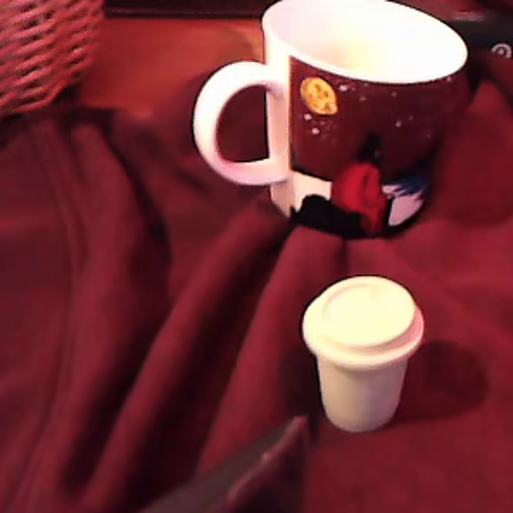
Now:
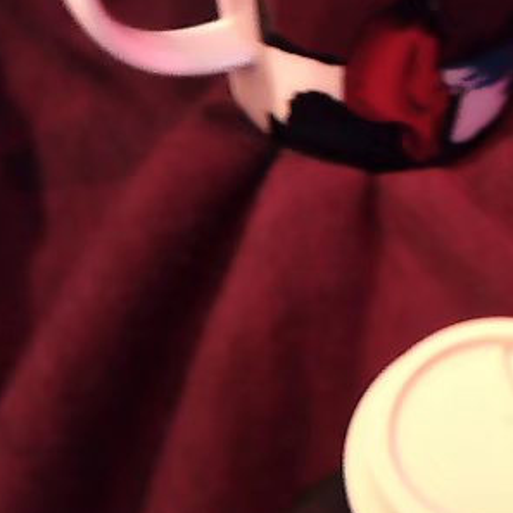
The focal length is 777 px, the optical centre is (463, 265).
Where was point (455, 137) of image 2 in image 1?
[391, 222]
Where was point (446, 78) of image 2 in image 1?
[384, 190]
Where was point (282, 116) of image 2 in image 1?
[297, 207]
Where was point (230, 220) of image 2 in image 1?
[270, 256]
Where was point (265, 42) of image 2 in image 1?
[292, 169]
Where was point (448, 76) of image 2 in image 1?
[385, 189]
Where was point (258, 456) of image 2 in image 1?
[282, 349]
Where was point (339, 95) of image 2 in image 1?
[328, 197]
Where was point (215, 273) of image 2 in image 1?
[262, 279]
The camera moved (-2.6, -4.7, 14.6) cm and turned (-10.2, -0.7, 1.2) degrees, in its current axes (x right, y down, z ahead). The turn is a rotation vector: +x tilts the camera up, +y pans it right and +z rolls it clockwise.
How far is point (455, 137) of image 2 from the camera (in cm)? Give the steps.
Same point in image 1: (391, 222)
Lens distortion: small
Without the rotation = (391, 222) rotated by (10.2, 0.7, -1.2) degrees = (396, 82)
Disparity in x = 396 − 455 = -59 px
Pixels from centre = 396 − 463 = -67 px
Depth = (focal length × move right − pixels from centre × move ahead) / disparity = (777 × (-2.6) − (-67) × 14.6) / (-59) = (-2020.2 − (-978.2)) / (-59) = -1042 / (-59) = 17.7 cm
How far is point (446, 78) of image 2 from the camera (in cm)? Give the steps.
Same point in image 1: (384, 190)
Lens distortion: small
Without the rotation = (384, 190) rotated by (10.2, 0.7, -1.2) degrees = (388, 48)
Disparity in x = 388 − 446 = -58 px
Pixels from centre = 388 − 463 = -75 px
Depth = (focal length × move right − pixels from centre × move ahead) / disparity = (777 × (-2.6) − (-75) × 14.6) / (-58) = (-2020.2 − (-1095)) / (-58) = -925.2 / (-58) = 16.0 cm
